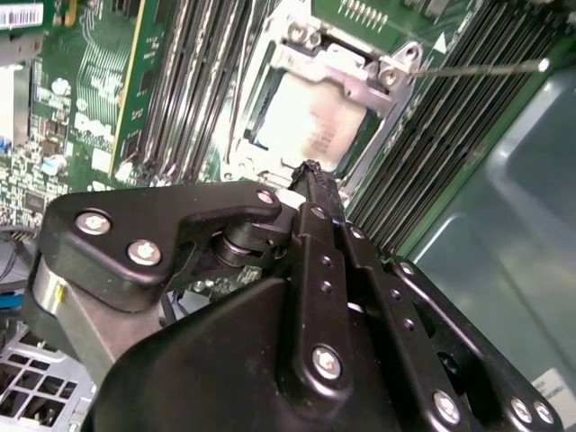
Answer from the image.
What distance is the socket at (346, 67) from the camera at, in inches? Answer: 6.0 inches
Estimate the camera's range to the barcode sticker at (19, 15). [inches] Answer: 4.9 inches
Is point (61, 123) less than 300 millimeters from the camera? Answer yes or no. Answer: yes
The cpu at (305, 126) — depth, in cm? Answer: 17.5 centimeters
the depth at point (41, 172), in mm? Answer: 204 millimeters
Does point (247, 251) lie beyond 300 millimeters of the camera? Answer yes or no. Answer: no
